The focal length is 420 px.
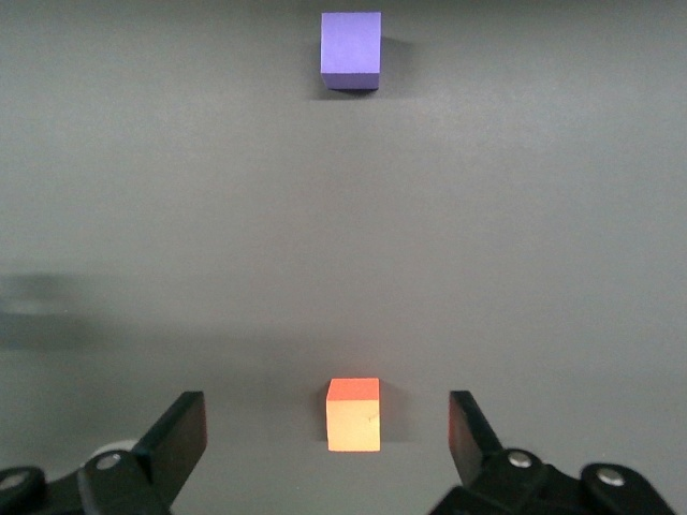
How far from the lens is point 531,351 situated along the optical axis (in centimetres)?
50.9

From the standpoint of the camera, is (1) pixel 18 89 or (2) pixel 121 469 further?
(1) pixel 18 89

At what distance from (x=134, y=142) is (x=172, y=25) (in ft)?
0.477

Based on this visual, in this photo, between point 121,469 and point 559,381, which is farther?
point 559,381

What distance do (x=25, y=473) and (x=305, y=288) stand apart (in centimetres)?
41.6

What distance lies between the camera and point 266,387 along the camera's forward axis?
536mm

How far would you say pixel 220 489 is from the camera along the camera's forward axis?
55.8cm

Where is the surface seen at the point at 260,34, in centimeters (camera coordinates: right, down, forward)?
(-10.1, -26.3, 48.3)

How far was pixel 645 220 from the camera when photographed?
48.1 centimetres

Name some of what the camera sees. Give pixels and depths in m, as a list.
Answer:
- orange block (354, 414): 0.473 m
- purple block (351, 50): 0.421 m

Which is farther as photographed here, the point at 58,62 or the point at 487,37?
the point at 58,62

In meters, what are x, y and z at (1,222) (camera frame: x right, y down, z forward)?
(-0.445, -0.047, 0.531)

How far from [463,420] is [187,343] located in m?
0.477

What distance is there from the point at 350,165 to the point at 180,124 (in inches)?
8.35

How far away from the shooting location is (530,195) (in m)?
0.486

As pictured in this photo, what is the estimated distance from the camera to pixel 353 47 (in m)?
0.421

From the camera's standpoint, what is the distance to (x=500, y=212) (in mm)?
491

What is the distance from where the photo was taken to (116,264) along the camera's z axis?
0.528 m
